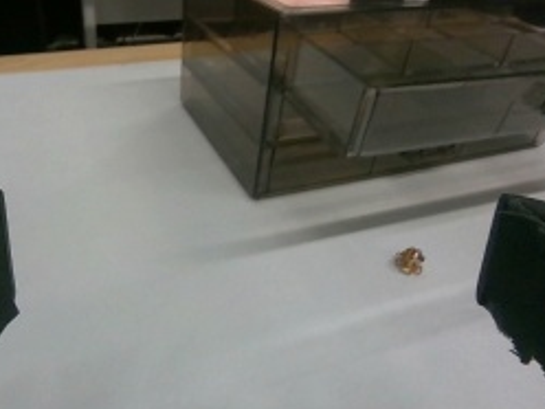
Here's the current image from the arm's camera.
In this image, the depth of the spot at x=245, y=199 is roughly 279 mm.
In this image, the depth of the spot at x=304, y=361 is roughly 200 mm.
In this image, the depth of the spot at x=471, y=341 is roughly 222 mm.
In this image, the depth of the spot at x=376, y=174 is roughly 315 mm.
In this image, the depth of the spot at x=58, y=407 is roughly 166 mm.
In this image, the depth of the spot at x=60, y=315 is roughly 196 mm.
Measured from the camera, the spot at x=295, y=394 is 188 mm away.
